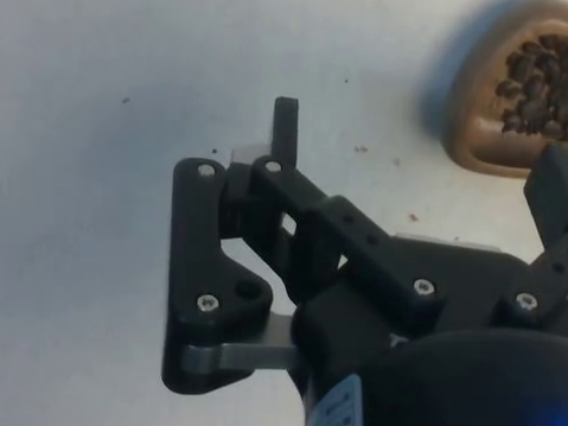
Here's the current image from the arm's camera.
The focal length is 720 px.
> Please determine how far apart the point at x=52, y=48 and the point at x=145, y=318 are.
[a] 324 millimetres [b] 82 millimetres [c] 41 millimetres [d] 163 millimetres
[d] 163 millimetres
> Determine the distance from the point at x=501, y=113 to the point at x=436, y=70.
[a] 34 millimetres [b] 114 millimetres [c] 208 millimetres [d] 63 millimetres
[a] 34 millimetres
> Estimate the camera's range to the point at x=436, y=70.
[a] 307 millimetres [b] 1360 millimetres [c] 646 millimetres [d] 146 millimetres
[a] 307 millimetres
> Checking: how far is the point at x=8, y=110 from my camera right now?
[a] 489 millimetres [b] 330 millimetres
[b] 330 millimetres
